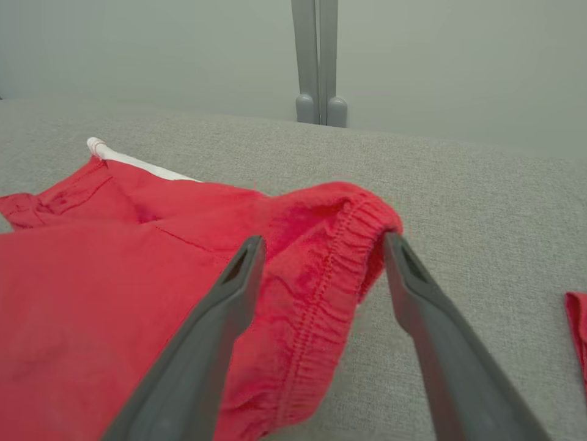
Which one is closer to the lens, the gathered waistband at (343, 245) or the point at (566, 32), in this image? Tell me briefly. The gathered waistband at (343, 245) is nearer.
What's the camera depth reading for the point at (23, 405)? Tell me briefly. Looks like 15.7 cm.
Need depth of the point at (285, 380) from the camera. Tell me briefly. Estimated at 11.7 cm.
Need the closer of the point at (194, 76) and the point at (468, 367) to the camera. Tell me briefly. That's the point at (468, 367).
